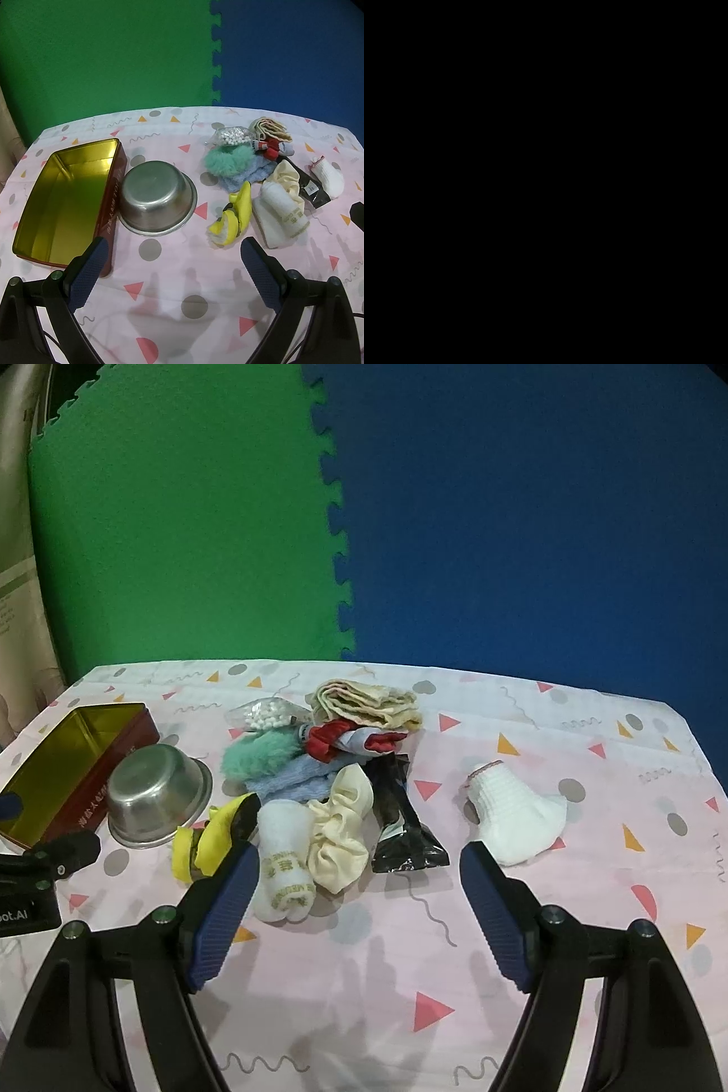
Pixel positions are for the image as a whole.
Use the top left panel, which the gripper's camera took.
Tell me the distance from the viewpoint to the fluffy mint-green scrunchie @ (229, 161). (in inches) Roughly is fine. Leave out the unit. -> 9
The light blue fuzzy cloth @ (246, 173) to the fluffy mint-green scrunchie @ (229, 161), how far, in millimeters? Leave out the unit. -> 38
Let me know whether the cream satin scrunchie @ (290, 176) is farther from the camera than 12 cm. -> yes
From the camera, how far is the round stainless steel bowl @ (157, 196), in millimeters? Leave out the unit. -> 224
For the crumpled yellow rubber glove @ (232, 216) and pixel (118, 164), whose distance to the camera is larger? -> pixel (118, 164)
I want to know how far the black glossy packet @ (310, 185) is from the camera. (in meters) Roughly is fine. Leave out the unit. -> 0.22
